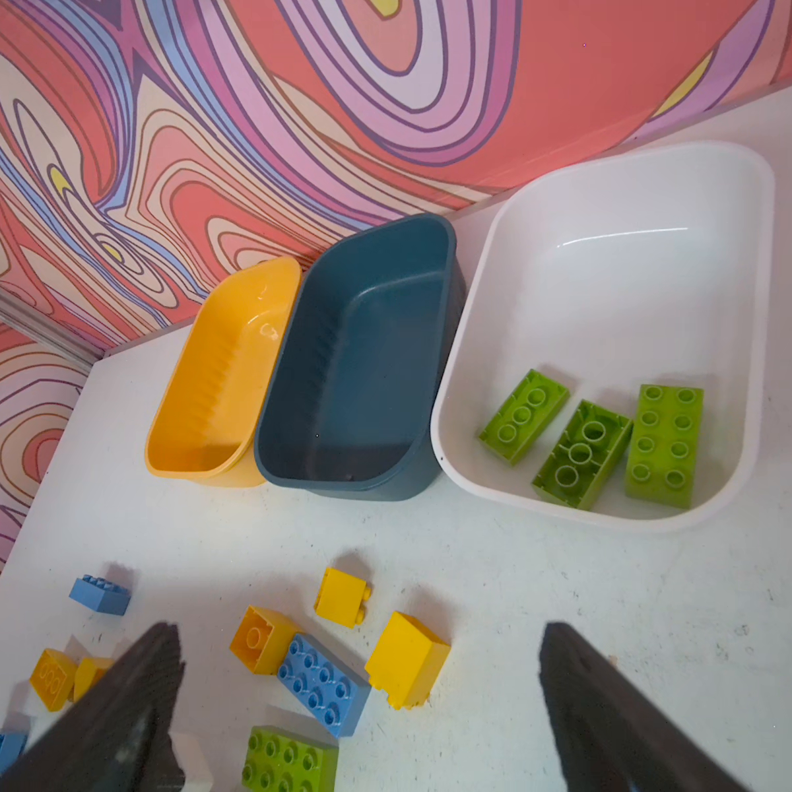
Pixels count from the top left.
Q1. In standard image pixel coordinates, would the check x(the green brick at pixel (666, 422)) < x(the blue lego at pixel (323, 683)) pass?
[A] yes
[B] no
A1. B

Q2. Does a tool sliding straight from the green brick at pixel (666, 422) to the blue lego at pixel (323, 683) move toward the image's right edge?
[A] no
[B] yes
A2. A

